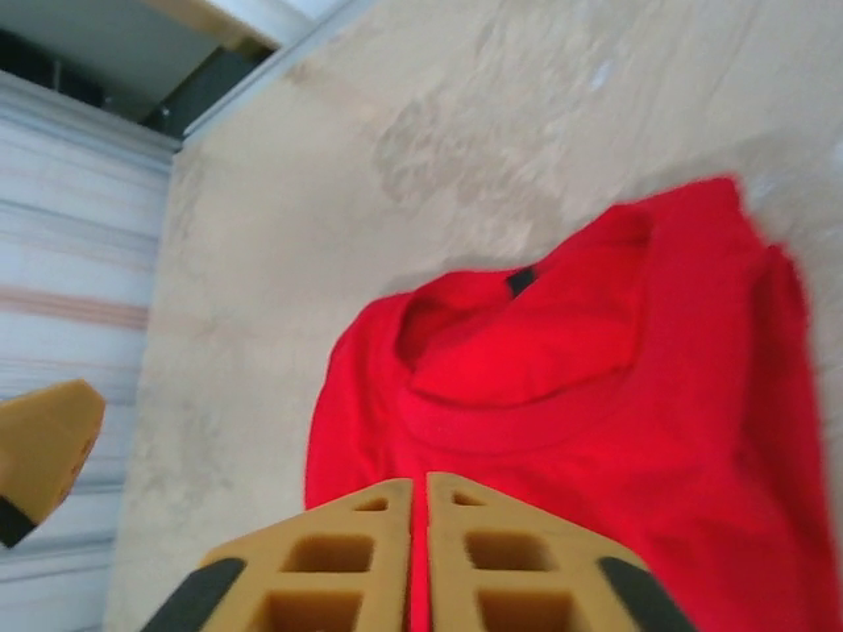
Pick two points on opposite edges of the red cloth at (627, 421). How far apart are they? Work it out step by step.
Physical size ≈ 23.9 cm
Endpoints: (309, 458), (814, 400)
Size in the image = √((814 - 309)² + (458 - 400)²) = 508 px
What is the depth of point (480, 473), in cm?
21.1
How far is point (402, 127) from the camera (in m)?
0.369
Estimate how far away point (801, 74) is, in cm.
19.9
